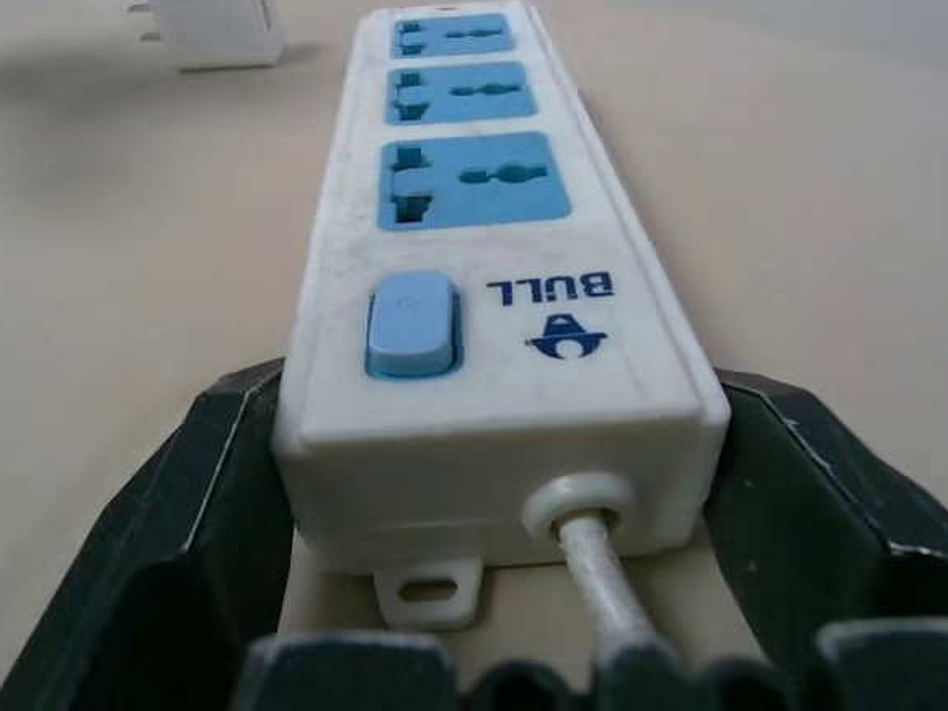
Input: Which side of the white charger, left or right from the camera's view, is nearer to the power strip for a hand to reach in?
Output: Right.
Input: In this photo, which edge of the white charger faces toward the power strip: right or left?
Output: Right.
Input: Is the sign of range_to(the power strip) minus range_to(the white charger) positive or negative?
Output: Negative.
